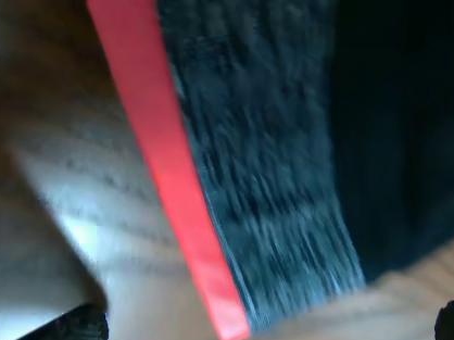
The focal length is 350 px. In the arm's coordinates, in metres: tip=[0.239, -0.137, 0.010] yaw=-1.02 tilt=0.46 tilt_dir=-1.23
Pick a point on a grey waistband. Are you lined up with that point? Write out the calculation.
Grey waistband: at (270, 196)
Spot straight below the gripper: (241, 271)
Error right in the image ~ 0.009 m
Error up in the image ~ 0.025 m
Image right, in the arm's axes = (cos(yaw), sin(yaw)) = (cos(-1.02), sin(-1.02)) = (0.523, -0.852)
Image up, in the arm's axes = (-sin(yaw), cos(yaw)) = (0.852, 0.523)
Move = error right * image right + error up * image up = 0.009 * (0.523, -0.852) + 0.025 * (0.852, 0.523) = (0.026, 0.005) m
New position = tip + move = (0.239, -0.137) + (0.026, 0.005) = (0.265, -0.132) m
Length of the move = sqrt(0.026**2 + 0.005**2) = 0.026 m
Lined up (within 0.02 m)? 0.026 >= 0.02, so no
